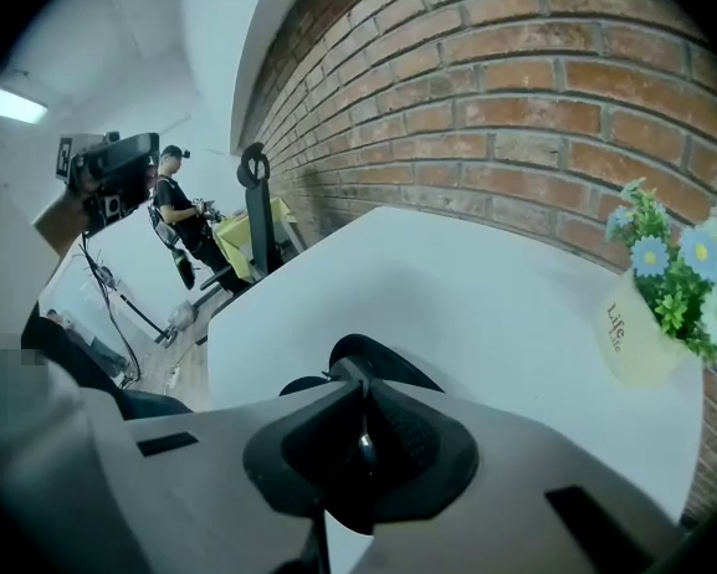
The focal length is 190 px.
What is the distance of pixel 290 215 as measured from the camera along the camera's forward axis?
1622 mm

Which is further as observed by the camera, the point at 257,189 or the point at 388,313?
the point at 257,189

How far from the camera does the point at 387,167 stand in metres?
0.460

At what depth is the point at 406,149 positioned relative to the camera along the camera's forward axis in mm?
375

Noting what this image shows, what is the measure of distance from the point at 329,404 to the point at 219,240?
179.8cm

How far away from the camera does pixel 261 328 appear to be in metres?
0.321

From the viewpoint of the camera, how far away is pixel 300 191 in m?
1.105

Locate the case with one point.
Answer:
[389,359]

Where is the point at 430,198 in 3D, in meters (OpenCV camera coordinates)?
(0.174, -0.218, 0.416)

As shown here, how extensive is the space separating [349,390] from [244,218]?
1.740 m

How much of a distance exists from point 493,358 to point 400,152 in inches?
18.37

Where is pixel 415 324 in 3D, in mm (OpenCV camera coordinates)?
(74, 50, 236)

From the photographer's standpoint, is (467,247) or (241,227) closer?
(467,247)

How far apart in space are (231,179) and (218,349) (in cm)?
254.9

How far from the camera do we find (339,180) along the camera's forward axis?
68.3cm

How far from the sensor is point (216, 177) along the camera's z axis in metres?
1.825

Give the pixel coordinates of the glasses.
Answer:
[347,370]

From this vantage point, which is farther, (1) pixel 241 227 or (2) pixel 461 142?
(1) pixel 241 227

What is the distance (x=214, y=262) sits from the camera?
5.007 feet
